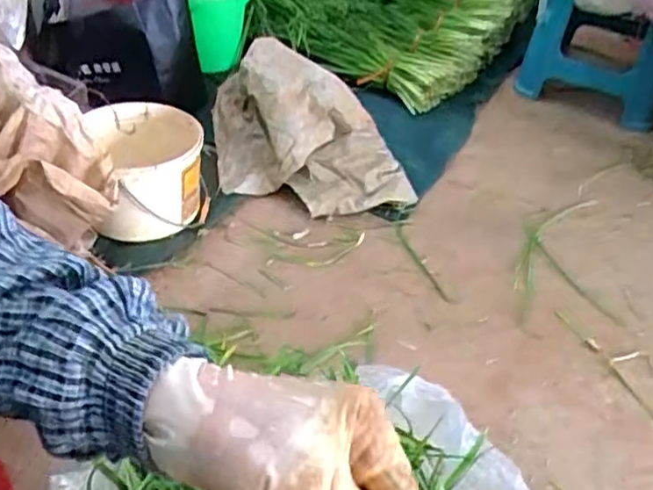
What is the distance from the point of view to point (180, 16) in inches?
50.82

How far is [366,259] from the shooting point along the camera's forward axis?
1.119 m

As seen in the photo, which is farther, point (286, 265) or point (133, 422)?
point (286, 265)

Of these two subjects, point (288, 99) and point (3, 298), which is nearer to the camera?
point (3, 298)

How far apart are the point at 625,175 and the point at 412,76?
17.16 inches

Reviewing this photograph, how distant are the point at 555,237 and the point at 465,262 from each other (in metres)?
0.172

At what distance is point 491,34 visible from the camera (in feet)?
4.266

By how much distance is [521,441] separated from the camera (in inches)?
34.63

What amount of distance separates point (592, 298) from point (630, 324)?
7.1 cm

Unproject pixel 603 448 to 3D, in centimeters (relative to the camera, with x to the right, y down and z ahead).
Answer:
(34.9, 25.6, 88.3)

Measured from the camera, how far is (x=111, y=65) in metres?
1.275

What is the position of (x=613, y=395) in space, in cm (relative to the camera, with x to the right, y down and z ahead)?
(38.8, 20.3, 94.7)

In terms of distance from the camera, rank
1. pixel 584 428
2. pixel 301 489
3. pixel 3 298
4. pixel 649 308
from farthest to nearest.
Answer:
pixel 649 308 > pixel 584 428 > pixel 3 298 > pixel 301 489

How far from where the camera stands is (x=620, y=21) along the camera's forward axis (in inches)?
49.07

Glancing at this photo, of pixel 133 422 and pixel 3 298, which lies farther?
pixel 3 298

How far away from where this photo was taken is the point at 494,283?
3.411ft

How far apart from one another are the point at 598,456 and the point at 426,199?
53.3cm

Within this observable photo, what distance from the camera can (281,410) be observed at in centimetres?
25.1

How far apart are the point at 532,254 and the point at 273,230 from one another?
1.384 ft

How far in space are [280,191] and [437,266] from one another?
296mm

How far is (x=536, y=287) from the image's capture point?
1.045 meters

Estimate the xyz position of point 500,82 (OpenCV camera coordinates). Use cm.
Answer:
(35.9, -33.6, 143.7)

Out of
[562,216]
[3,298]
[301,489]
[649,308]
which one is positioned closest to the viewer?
[301,489]
